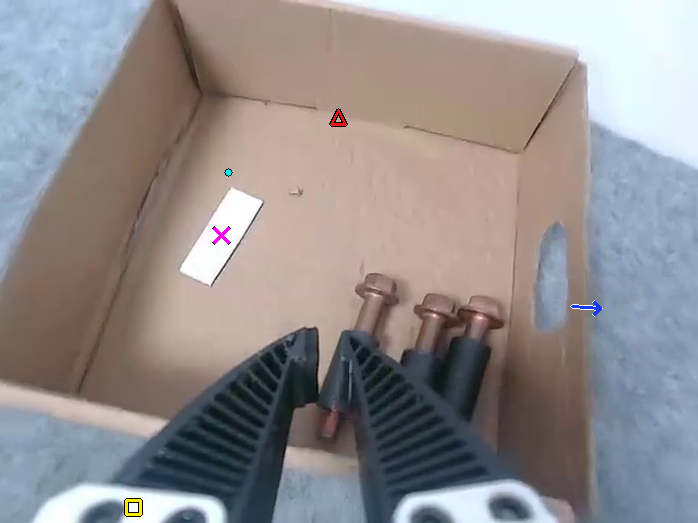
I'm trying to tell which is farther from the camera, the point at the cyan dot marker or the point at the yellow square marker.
The point at the cyan dot marker

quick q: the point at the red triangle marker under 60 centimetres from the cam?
Yep

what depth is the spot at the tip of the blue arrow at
24.6 centimetres

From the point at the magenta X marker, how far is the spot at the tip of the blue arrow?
19.1 centimetres

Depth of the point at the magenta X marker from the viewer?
24.0 centimetres

